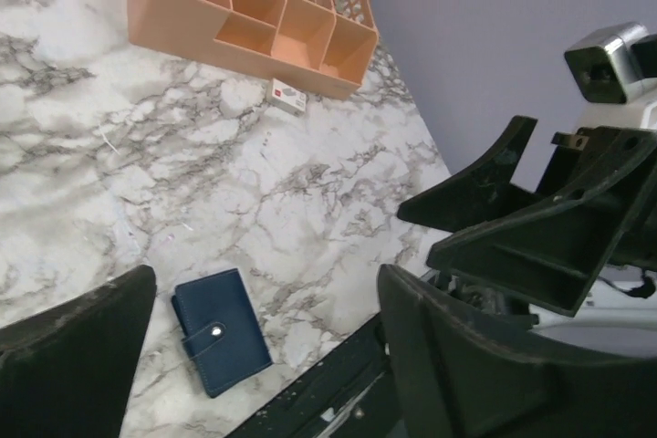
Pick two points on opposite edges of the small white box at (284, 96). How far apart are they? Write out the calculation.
Actual size ≈ 5.8 cm
Edges: (268, 88), (305, 107)
Size in pixels = √((305 - 268)² + (107 - 88)²) = 42 px
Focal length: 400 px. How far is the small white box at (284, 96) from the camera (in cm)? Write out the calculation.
Depth = focal length · actual size / size in pixels = 400 · 5.8 / 42 = 55.2 cm
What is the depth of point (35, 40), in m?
0.374
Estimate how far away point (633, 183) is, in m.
0.191
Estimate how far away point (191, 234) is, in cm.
40.6
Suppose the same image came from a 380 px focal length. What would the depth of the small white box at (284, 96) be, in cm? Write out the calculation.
Depth = focal length · actual size / size in pixels = 380 · 5.8 / 42 = 52.5 cm
